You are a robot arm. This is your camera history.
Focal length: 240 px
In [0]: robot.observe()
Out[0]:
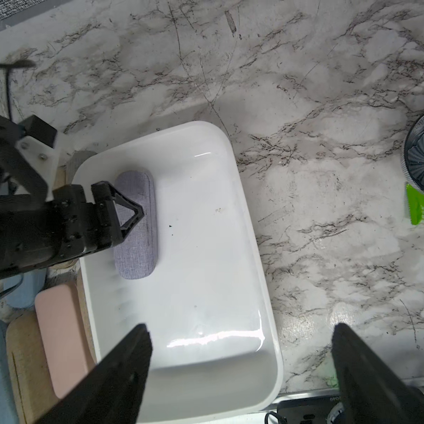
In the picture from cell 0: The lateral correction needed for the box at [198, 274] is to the left.
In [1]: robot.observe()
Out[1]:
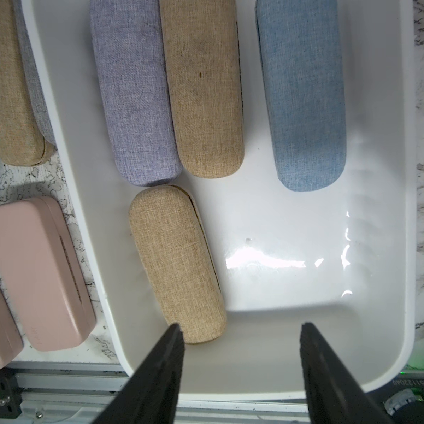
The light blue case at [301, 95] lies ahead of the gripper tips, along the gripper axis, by 14.3 centimeters.
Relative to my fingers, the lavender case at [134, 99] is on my left.
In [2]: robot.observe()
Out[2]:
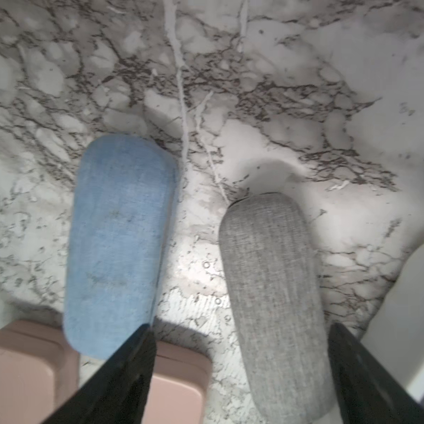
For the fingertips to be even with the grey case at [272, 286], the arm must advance 5.2 centimeters.
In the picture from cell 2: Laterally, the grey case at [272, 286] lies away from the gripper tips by 1.8 centimeters to the right.
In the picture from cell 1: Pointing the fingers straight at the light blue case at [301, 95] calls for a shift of 4.5 centimeters to the right and 7.7 centimeters up.
